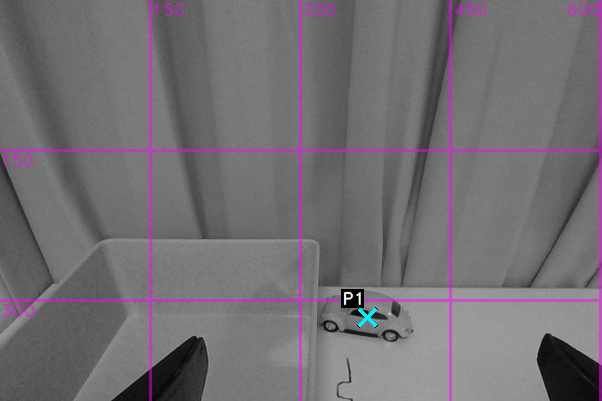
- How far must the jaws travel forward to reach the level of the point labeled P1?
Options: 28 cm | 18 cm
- 28 cm
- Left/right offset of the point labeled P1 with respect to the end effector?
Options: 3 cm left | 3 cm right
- 3 cm right
